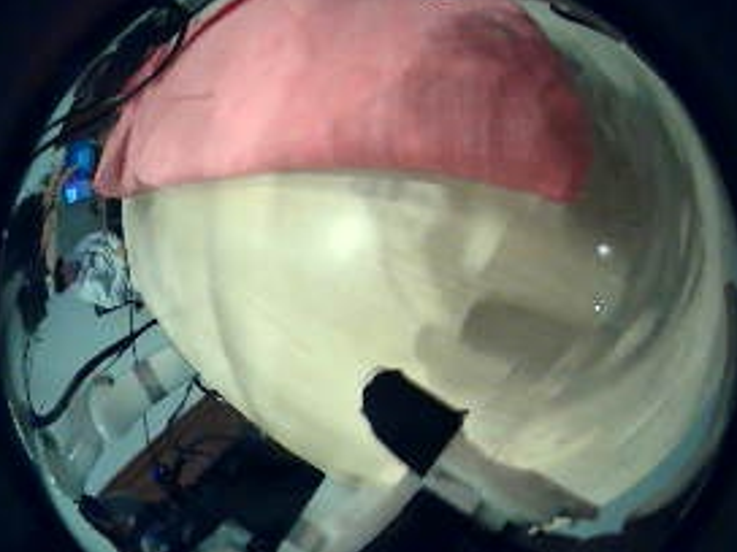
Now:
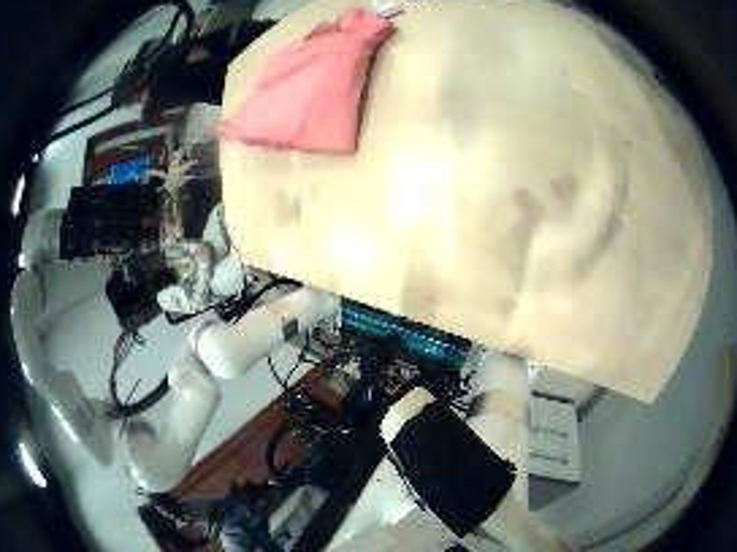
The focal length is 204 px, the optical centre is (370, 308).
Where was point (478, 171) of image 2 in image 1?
[271, 318]
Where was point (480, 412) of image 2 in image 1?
[293, 538]
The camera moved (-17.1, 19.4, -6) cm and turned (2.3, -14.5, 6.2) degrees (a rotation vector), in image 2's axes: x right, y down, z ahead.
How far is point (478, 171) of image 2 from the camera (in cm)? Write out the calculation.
Match in image 1: (271, 318)
Lens distortion: too large to triangulate
Depth ≈ 21.1 cm
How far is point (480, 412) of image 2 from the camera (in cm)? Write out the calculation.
Match in image 1: (293, 538)
Lens distortion: too large to triangulate
Depth ≈ 22.7 cm
